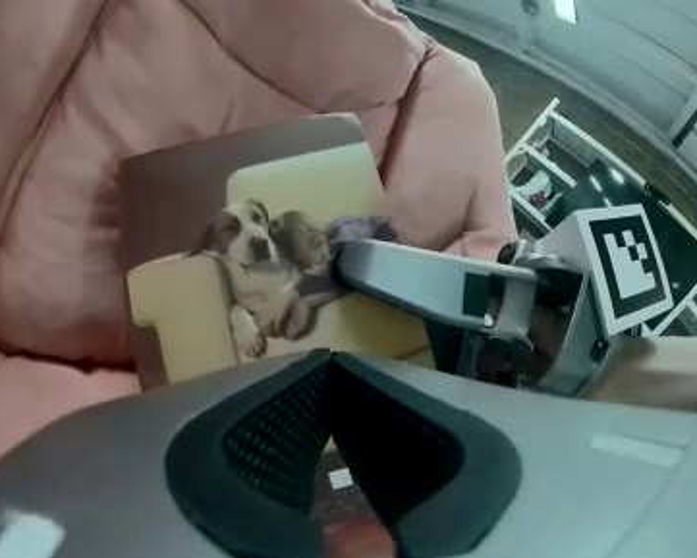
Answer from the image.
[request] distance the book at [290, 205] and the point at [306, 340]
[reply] 7.2 cm
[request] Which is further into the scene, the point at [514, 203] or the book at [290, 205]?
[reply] the point at [514, 203]
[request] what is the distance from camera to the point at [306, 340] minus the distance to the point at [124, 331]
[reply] -3.5 cm
